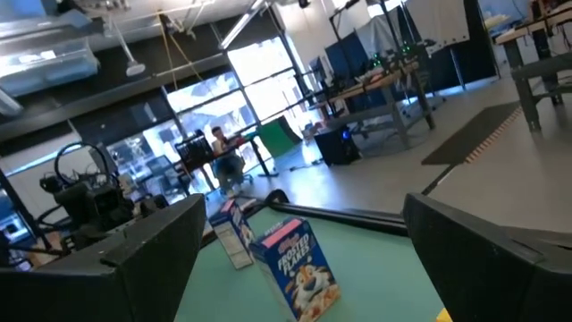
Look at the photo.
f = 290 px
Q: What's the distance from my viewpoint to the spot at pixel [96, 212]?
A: 52 centimeters
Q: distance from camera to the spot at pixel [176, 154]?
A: 460 centimeters
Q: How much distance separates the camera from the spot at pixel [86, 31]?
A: 353 centimeters
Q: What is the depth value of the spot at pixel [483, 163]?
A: 218 centimeters
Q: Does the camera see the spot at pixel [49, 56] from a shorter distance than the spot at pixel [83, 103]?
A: yes
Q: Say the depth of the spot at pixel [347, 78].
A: 387 centimeters
